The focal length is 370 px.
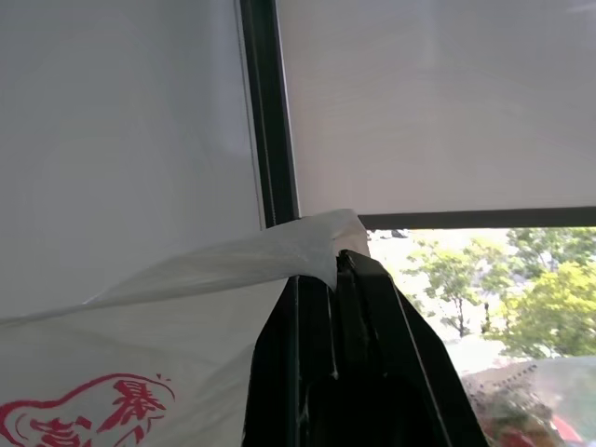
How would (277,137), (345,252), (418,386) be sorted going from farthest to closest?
(277,137)
(345,252)
(418,386)

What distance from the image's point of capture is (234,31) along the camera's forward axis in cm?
74.4

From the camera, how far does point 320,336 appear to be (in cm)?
6.8

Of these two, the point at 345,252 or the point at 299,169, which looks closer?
the point at 345,252

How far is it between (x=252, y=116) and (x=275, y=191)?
16.7cm

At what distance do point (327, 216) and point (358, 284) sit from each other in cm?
3.8

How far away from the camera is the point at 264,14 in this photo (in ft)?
2.405

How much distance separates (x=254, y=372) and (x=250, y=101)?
2.551 feet

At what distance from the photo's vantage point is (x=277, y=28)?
74.1cm

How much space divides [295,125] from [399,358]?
0.746m

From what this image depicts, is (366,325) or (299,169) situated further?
(299,169)

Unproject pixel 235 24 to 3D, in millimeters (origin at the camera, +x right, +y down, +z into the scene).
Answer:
(-118, -405, 744)

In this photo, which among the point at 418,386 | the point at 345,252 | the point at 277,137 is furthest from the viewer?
the point at 277,137

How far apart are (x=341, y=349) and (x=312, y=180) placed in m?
0.725

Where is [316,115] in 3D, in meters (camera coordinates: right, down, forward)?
(0.047, -0.219, 0.749)

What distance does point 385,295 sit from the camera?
73 millimetres

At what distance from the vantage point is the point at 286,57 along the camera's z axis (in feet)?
2.456

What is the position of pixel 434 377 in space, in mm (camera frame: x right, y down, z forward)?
(24, 26, 62)

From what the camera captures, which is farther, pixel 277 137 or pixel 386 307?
pixel 277 137

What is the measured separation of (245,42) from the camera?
750 millimetres

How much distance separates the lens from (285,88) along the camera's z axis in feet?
2.508

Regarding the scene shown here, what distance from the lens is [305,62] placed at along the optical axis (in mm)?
734
